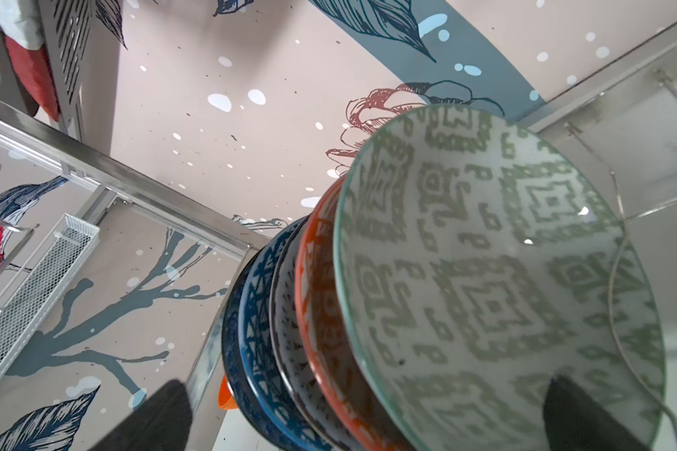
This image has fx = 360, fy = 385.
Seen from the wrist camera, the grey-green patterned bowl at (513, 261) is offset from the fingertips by 0.06 m right.
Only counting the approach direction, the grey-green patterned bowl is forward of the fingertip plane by 0.06 m.
